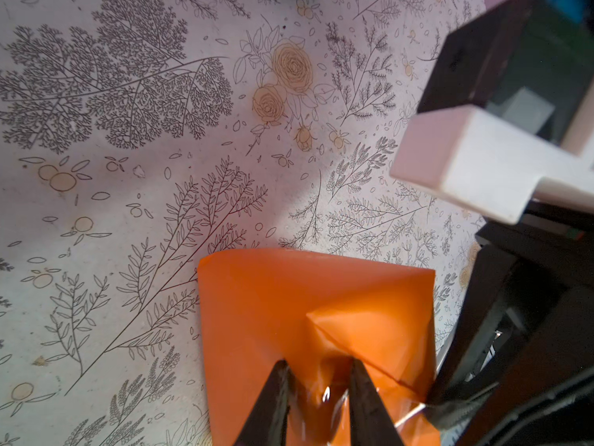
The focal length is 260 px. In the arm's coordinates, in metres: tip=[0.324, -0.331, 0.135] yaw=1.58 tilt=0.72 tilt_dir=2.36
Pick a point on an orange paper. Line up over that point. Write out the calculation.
Orange paper: pixel (305, 307)
Spot straight below the gripper: (317, 375)
Offset right in the picture ≈ -0.005 m
Offset up in the picture ≈ 0.023 m
Picture right, in the arm's axes = (cos(yaw), sin(yaw)) = (cos(1.58), sin(1.58)) = (-0.009, 1.000)
Picture up, in the arm's axes = (-sin(yaw), cos(yaw)) = (-1.000, -0.009)
Move = offset right · picture right + offset up · picture up = -0.005 · (-0.009, 1.000) + 0.023 · (-1.000, -0.009) = (-0.023, -0.005) m
New position = tip + move = (0.324, -0.331) + (-0.023, -0.005) = (0.301, -0.336) m
Distance to move = √((-0.023)² + (-0.005)²) = 0.024 m
Lined up before the move (within 0.02 m)? 0.024 ≥ 0.02, so no
